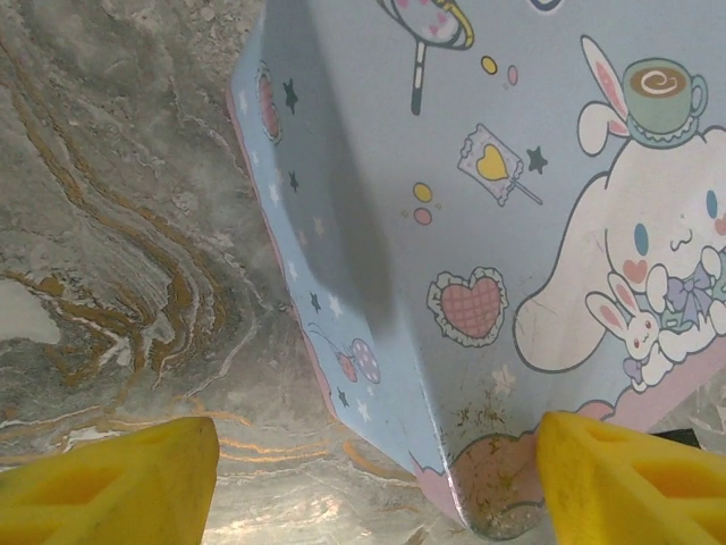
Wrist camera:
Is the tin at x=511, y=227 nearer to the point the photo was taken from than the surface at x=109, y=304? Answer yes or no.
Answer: Yes.
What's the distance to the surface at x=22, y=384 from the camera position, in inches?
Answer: About 4.4 in.
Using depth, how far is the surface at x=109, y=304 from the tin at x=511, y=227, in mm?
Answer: About 107 mm.
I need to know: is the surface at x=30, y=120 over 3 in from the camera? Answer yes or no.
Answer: Yes.
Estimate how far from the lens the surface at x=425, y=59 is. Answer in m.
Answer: About 0.079 m.
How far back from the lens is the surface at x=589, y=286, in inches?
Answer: About 3.9 in.
